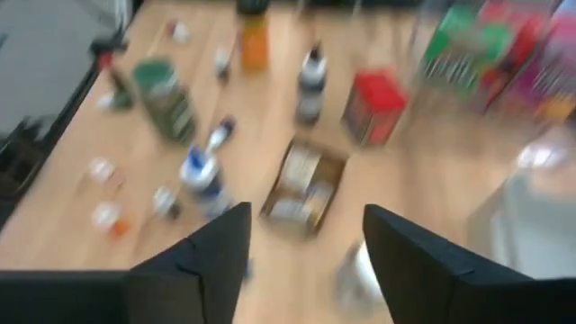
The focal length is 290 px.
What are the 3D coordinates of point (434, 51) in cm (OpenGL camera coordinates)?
(18.4, 13.8, -35.8)

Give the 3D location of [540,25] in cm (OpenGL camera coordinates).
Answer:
(29.3, 15.9, -33.3)

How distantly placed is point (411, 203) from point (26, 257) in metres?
0.426

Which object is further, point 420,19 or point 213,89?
point 420,19

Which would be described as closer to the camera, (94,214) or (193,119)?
(94,214)

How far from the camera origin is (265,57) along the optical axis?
44.8 cm

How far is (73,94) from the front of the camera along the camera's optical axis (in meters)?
0.428

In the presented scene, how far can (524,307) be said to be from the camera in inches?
1.69

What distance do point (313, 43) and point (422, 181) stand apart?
296 millimetres

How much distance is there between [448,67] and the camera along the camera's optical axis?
36.1 cm

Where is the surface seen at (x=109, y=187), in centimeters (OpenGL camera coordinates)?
(-21.1, -2.9, -34.8)

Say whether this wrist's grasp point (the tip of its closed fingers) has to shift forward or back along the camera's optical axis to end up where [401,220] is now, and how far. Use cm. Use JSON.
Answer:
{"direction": "back", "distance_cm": 2.2}

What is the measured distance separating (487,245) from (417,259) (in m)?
0.283

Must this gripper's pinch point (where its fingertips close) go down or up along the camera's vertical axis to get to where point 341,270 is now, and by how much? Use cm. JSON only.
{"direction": "down", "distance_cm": 8.9}

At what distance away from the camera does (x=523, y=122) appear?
0.392 meters

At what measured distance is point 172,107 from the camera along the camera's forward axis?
1.071 feet

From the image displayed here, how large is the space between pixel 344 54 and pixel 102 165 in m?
0.399

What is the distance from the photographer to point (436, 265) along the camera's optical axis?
6.3 centimetres

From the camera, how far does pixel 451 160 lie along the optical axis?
38.0 cm

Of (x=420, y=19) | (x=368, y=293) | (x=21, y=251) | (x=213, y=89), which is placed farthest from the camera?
(x=420, y=19)

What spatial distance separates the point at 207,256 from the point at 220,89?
1.334 feet

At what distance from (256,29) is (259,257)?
0.300 meters

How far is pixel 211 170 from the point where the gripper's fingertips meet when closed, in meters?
0.168

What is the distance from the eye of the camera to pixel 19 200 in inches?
13.23

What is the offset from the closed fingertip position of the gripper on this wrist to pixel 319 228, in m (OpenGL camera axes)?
(0.028, -0.053, -0.214)

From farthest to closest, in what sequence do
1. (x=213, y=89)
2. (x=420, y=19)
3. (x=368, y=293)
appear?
(x=420, y=19) → (x=213, y=89) → (x=368, y=293)

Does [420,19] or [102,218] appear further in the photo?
[420,19]
